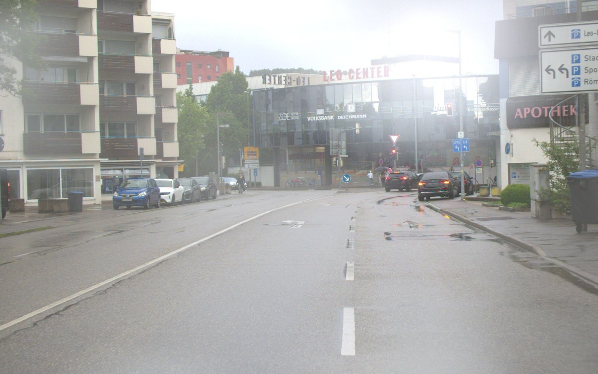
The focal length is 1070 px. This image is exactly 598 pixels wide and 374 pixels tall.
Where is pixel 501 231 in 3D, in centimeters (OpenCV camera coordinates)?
(474, 111, 2472)

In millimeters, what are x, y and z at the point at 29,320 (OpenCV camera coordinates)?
(-2736, 1394, 10907)

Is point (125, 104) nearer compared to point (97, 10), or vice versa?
point (97, 10)

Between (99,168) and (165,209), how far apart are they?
11.4 meters

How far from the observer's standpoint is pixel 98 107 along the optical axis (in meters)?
62.2

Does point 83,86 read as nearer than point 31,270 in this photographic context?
No

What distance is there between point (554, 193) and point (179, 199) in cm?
3120

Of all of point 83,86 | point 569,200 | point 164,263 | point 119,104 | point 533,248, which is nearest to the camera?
point 164,263

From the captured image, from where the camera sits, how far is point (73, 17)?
2443 inches

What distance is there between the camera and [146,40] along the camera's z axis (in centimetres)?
7461

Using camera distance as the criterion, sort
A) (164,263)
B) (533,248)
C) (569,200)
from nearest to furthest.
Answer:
(164,263)
(533,248)
(569,200)

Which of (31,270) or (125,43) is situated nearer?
(31,270)

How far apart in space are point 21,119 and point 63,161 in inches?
134

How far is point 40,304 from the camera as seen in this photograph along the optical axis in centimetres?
1253

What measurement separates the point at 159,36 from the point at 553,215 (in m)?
49.3

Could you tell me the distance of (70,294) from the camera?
13.4 m

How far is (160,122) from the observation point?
242ft

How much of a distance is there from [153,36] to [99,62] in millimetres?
12654

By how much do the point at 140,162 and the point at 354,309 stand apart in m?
61.6

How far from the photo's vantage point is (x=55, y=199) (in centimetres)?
5964

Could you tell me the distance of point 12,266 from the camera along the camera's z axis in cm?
1867

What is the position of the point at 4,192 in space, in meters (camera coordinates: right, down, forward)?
(-11.23, 0.35, 40.98)

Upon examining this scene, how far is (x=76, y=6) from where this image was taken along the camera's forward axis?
60559 millimetres
